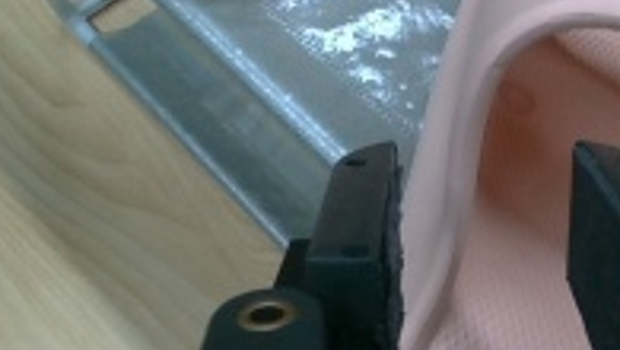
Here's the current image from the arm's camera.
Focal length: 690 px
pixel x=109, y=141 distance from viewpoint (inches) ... 16.7
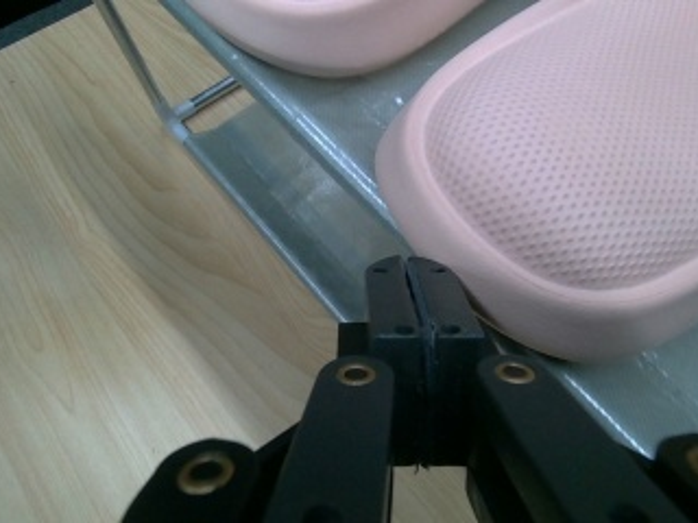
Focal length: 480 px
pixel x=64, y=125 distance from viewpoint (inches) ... 15.2
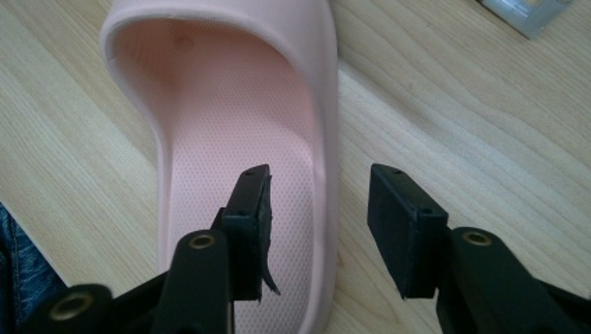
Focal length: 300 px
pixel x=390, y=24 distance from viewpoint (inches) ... 7.3
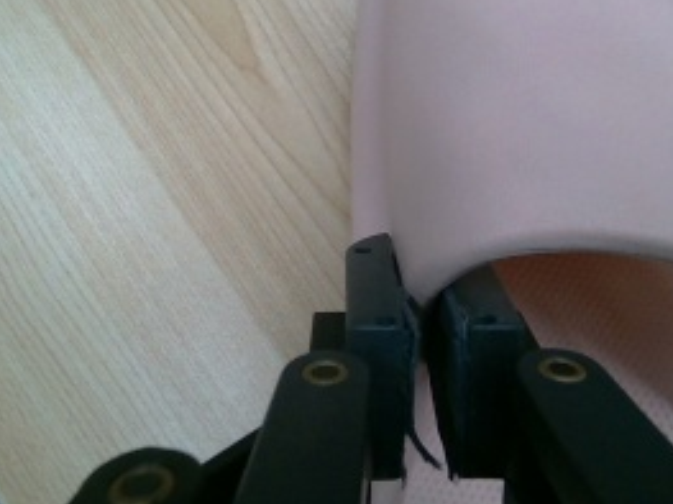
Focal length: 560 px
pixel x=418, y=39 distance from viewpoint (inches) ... 3.3
